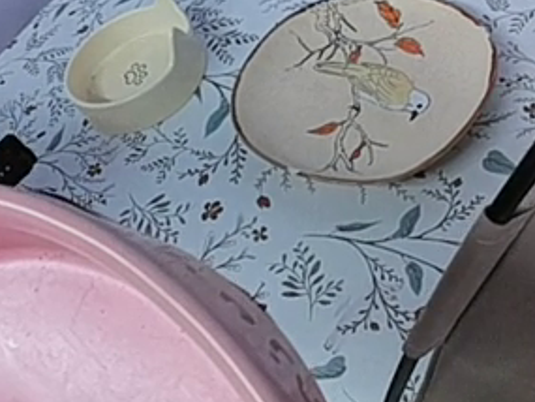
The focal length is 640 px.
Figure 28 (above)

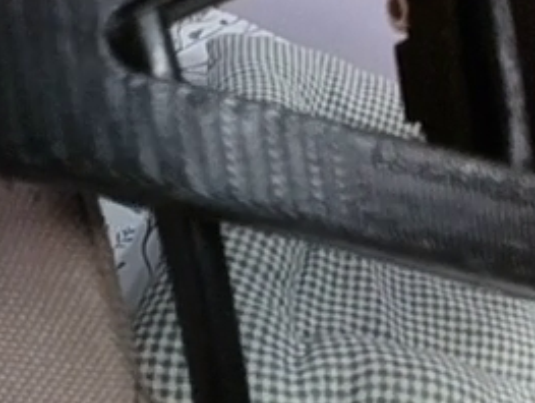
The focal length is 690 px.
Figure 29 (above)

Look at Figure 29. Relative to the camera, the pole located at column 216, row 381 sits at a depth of 6.6 cm.
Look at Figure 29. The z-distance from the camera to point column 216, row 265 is 6.5 cm.
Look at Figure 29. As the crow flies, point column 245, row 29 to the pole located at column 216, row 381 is 61.2 cm.
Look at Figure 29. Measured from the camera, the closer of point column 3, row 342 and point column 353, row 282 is point column 3, row 342.
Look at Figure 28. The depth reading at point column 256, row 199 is 45.6 cm.
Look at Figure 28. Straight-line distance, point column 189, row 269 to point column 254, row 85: 41.0 cm.
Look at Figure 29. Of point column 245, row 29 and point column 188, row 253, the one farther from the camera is point column 245, row 29.
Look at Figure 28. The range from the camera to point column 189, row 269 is 9.7 cm.
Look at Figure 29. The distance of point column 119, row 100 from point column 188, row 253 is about 1.7 cm.
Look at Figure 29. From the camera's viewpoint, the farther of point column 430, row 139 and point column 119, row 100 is point column 430, row 139.
